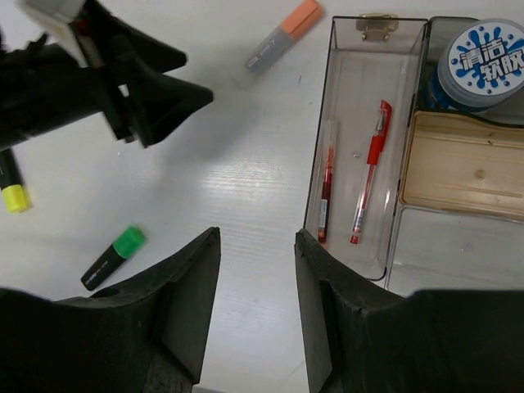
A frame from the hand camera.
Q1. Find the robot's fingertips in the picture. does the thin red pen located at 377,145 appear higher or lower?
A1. higher

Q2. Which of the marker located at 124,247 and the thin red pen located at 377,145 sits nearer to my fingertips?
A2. the thin red pen

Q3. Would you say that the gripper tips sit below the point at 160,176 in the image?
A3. yes

